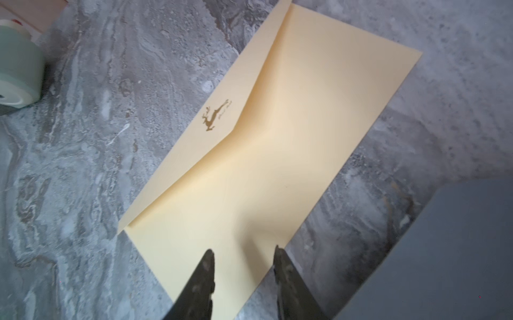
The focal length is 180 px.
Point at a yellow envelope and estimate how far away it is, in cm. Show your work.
Pixel: (236, 187)
Endpoints: (163, 287), (350, 25)
Apparent span = √((350 - 163)² + (287 - 25)²) = 322 px
Physical span ≈ 21.8 cm
Depth = focal length × physical span / apparent span = 180 × 21.8 / 322 = 12.2 cm
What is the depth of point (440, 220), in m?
0.093
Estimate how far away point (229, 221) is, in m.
0.121
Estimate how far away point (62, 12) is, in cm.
24.4
